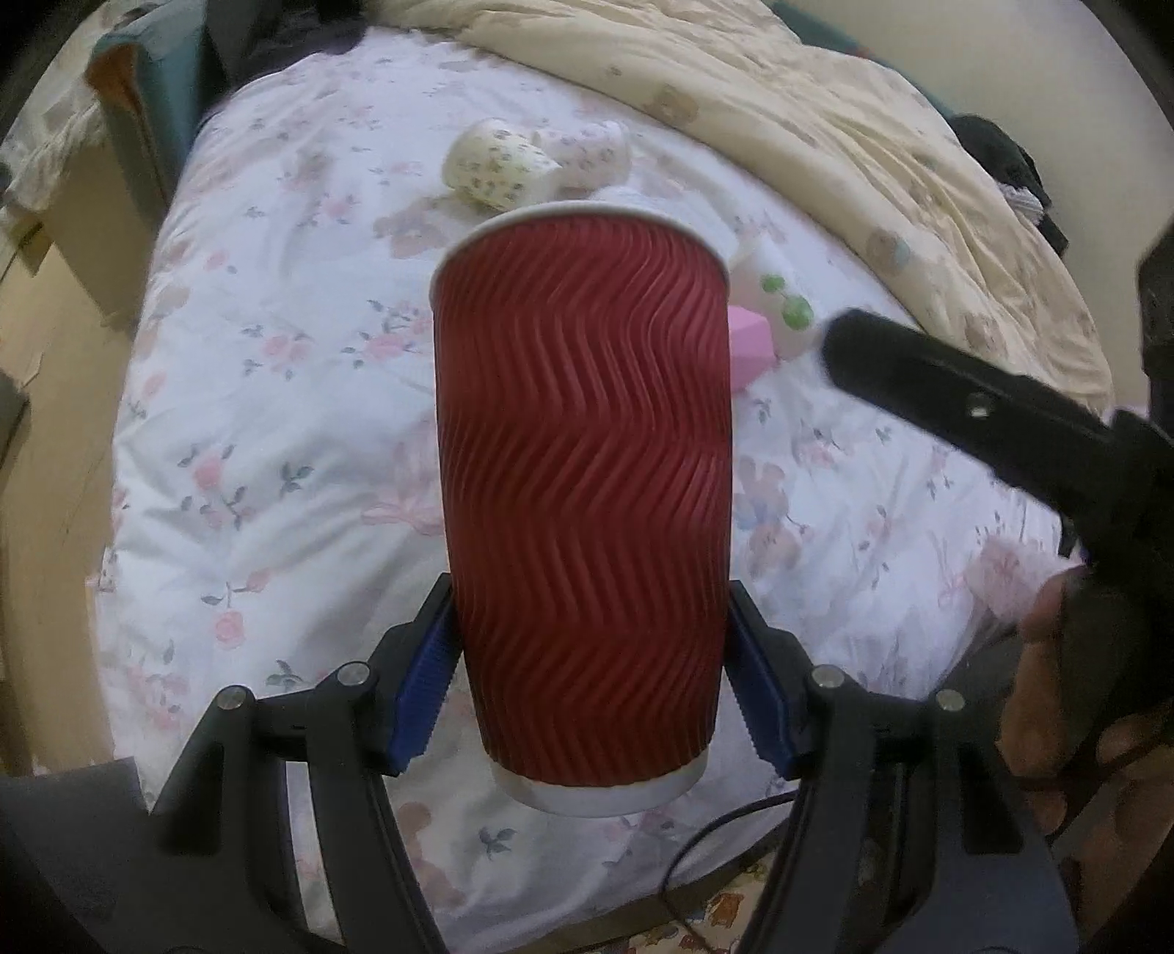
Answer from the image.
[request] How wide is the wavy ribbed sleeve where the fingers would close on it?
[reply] 0.062 metres.
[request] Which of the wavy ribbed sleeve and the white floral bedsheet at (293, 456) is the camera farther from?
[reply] The white floral bedsheet.
